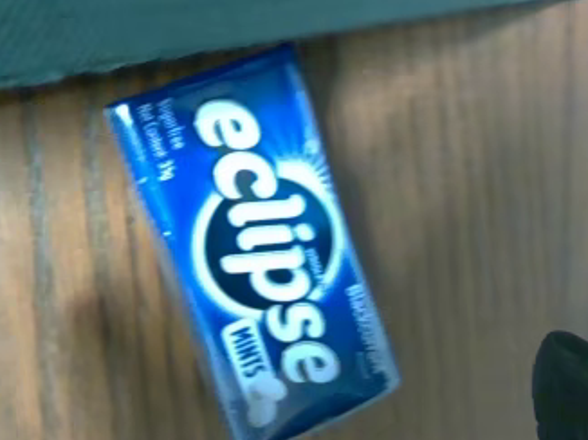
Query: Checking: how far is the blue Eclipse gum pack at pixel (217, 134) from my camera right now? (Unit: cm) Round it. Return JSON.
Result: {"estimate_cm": 11}
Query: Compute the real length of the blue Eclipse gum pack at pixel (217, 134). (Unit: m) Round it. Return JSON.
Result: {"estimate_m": 0.08}
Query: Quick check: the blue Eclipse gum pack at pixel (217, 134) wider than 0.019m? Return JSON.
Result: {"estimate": true}
